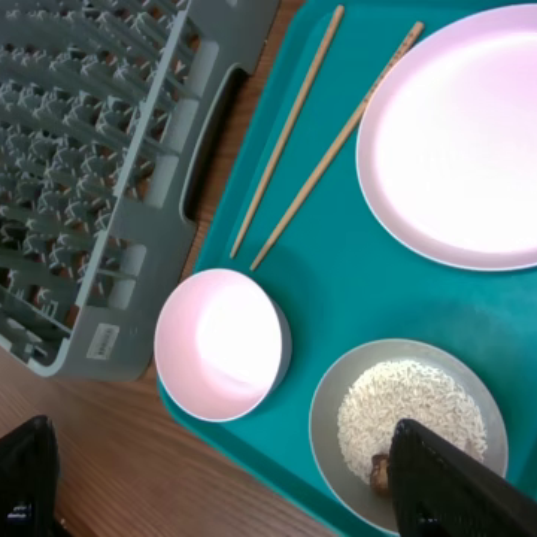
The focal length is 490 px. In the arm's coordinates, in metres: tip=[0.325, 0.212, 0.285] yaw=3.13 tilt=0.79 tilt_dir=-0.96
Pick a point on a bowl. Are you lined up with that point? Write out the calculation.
Bowl: at (223, 334)
Where the gripper would land, going straight down: (428, 383)
Error right in the picture ~ -0.167 m
Error up in the picture ~ 0.036 m
Picture right, in the arm's axes = (cos(yaw), sin(yaw)) = (cos(3.13), sin(3.13)) = (-1.000, 0.012)
Picture up, in the arm's axes = (-sin(yaw), cos(yaw)) = (-0.012, -1.000)
Move = error right * picture right + error up * picture up = -0.167 * (-1.000, 0.012) + 0.036 * (-0.012, -1.000) = (0.167, -0.038) m
Target = tip + move = (0.325, 0.212) + (0.167, -0.038) = (0.492, 0.174) m
Length of the move = sqrt(0.167**2 + (-0.038)**2) = 0.171 m
Lined up (within 0.02 m)? 0.171 >= 0.02, so no
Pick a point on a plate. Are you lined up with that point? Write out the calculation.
Plate: at (518, 129)
Where the gripper would land, going straight down: (428, 383)
Error right in the picture ~ 0.070 m
Error up in the picture ~ 0.173 m
Picture right, in the arm's axes = (cos(yaw), sin(yaw)) = (cos(3.13), sin(3.13)) = (-1.000, 0.012)
Picture up, in the arm's axes = (-sin(yaw), cos(yaw)) = (-0.012, -1.000)
Move = error right * picture right + error up * picture up = 0.070 * (-1.000, 0.012) + 0.173 * (-0.012, -1.000) = (-0.072, -0.172) m
Target = tip + move = (0.325, 0.212) + (-0.072, -0.172) = (0.253, 0.040) m
Length of the move = sqrt((-0.072)**2 + (-0.172)**2) = 0.186 m
Lined up (within 0.02 m)? 0.186 >= 0.02, so no
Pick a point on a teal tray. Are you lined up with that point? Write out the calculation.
Teal tray: at (531, 322)
Where the gripper would land, going straight down: (428, 383)
Error right in the picture ~ 0.066 m
Error up in the picture ~ 0.040 m
Picture right, in the arm's axes = (cos(yaw), sin(yaw)) = (cos(3.13), sin(3.13)) = (-1.000, 0.012)
Picture up, in the arm's axes = (-sin(yaw), cos(yaw)) = (-0.012, -1.000)
Move = error right * picture right + error up * picture up = 0.066 * (-1.000, 0.012) + 0.040 * (-0.012, -1.000) = (-0.066, -0.039) m
Target = tip + move = (0.325, 0.212) + (-0.066, -0.039) = (0.259, 0.173) m
Length of the move = sqrt((-0.066)**2 + (-0.039)**2) = 0.077 m
Lined up (within 0.02 m)? 0.077 >= 0.02, so no
